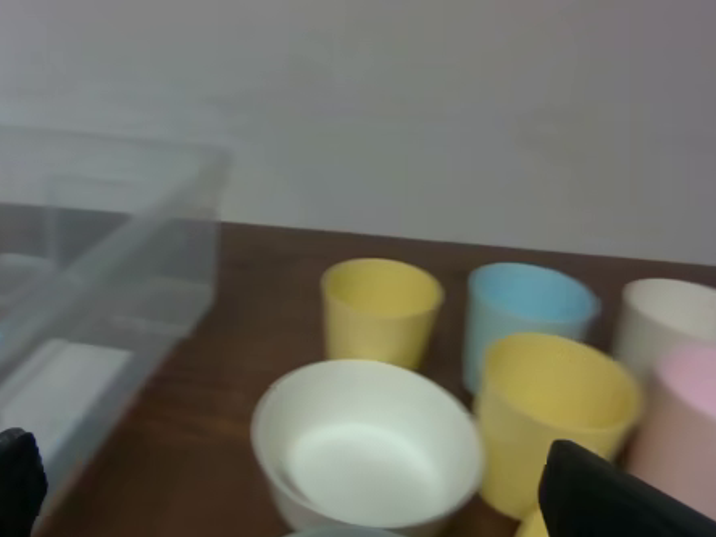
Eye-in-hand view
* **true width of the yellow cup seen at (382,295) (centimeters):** 6.7
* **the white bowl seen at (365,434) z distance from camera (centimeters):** 33.3
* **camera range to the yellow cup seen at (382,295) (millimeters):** 379
